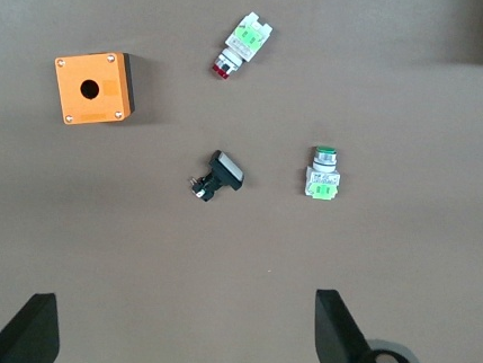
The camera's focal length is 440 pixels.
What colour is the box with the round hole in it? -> The box is orange with a black base.
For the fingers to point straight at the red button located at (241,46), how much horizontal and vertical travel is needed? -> Right by 38mm, up by 136mm.
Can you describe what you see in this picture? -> An orange box with a round hole, two small white and green components with coloured ends, and a small black part lie spread out on a plain grey-brown surface, with two dark gripper fingers at the bottom edge.
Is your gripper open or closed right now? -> It's open.
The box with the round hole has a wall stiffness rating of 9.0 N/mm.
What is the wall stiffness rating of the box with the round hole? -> 9.0 N/mm
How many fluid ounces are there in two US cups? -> 16 fluid ounces
